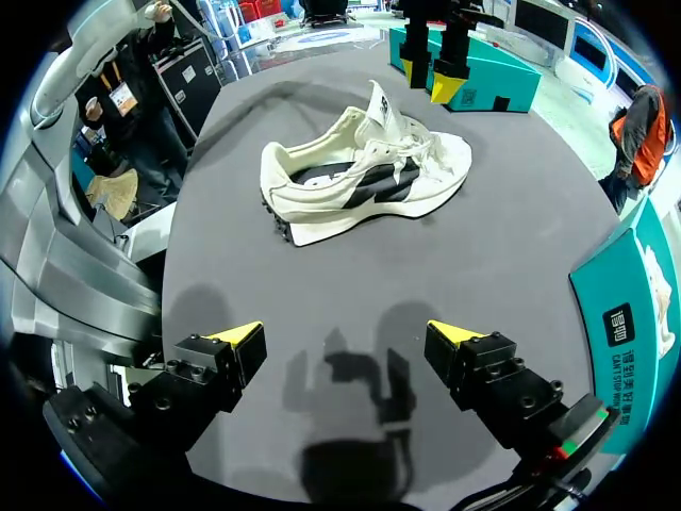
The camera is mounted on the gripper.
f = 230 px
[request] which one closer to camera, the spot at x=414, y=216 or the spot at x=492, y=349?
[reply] The spot at x=492, y=349.
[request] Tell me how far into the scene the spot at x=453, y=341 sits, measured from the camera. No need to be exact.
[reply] 8 cm.
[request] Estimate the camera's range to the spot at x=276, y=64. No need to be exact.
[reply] 234 cm.
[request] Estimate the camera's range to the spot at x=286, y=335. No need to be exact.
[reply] 23 cm.
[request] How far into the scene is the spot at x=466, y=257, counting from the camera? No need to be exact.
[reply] 25 cm.
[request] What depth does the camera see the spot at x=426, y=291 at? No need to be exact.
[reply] 24 cm.
